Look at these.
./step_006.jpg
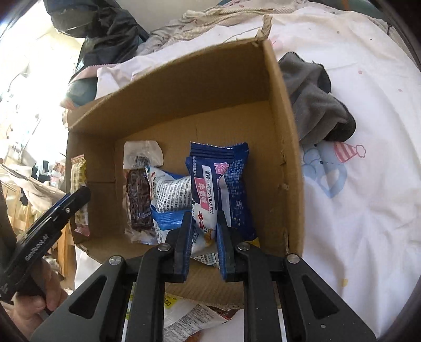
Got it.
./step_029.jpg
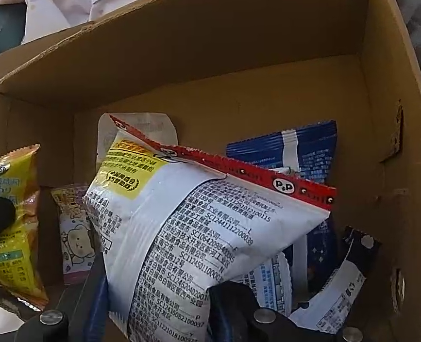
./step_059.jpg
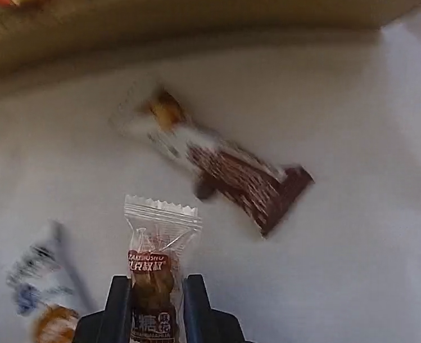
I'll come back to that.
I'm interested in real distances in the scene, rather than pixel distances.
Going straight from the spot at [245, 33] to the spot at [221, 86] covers 3cm.
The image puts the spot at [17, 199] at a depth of 17cm.
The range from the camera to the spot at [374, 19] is 12cm.
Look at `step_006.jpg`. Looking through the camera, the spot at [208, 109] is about 19cm away.
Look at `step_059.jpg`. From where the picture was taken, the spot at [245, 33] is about 15cm away.
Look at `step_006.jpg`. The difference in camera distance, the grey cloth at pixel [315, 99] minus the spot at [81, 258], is -12cm.
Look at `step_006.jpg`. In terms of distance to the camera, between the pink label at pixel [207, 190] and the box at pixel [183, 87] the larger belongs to the box.
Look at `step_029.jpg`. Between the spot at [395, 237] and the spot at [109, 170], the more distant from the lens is the spot at [395, 237].
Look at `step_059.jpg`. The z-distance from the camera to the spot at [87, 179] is 16cm.
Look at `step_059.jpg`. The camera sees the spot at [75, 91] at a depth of 17cm.
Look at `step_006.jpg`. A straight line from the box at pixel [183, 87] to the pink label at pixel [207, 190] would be 10cm long.
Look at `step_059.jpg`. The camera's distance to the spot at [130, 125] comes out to 16cm.
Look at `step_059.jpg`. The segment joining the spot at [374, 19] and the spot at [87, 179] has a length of 15cm.
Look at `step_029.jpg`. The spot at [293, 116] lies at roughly 20cm from the camera.
